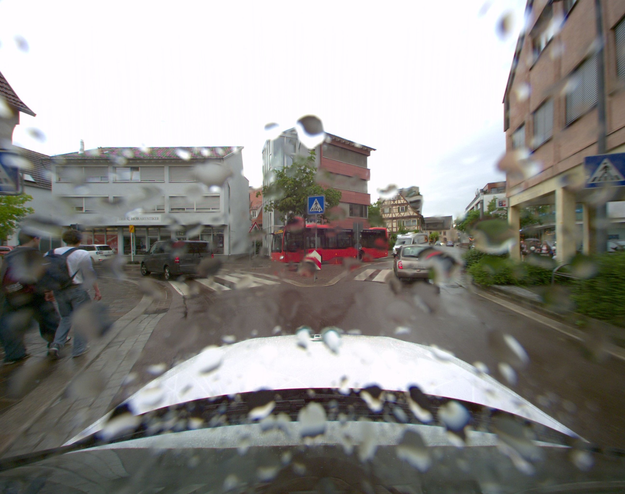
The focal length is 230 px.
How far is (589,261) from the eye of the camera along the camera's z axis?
12.8 feet

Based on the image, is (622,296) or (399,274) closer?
(622,296)

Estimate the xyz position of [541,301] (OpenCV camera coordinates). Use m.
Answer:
(4.92, 1.21, 5.11)

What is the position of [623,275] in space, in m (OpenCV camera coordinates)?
(4.37, 0.42, 3.33)

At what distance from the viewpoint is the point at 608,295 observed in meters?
3.64

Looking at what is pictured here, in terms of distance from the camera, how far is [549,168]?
26.6ft

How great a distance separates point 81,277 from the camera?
10.8ft

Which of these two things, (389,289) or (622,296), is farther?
(389,289)

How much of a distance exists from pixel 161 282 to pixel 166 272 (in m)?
0.58

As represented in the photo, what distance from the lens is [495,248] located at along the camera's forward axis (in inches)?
465

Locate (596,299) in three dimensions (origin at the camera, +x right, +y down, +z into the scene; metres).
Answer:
(4.69, 0.90, 3.92)

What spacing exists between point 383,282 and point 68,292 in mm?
8497

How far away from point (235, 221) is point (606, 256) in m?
24.6

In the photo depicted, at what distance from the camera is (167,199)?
21147 mm

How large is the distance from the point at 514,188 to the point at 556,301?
791cm

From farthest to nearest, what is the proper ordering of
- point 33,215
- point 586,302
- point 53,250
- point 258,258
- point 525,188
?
point 258,258, point 525,188, point 586,302, point 33,215, point 53,250

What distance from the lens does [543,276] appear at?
7100mm

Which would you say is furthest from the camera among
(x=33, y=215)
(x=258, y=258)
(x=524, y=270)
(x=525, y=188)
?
(x=258, y=258)

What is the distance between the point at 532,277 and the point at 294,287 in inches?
301

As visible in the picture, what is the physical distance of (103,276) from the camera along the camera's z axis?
135 inches

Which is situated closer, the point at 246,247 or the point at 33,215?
the point at 33,215

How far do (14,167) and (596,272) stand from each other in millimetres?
9311

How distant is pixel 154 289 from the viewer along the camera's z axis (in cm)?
856
